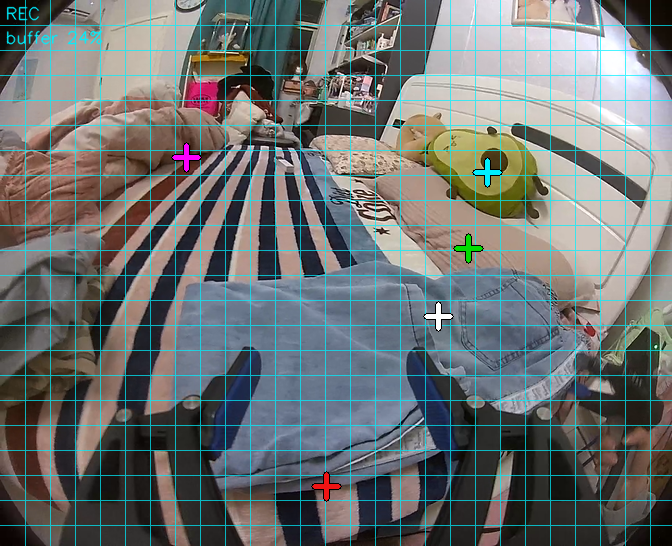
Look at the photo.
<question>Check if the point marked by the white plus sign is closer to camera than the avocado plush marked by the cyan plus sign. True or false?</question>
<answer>true</answer>
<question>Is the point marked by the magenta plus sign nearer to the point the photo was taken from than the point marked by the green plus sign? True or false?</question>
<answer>false</answer>
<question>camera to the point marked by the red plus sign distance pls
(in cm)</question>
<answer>Around 14.8 centimeters.</answer>
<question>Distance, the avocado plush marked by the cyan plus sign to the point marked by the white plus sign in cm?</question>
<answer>Estimated: 54.5 centimeters.</answer>
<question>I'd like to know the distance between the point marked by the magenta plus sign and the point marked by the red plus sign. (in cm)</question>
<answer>I get 107.9 centimeters.</answer>
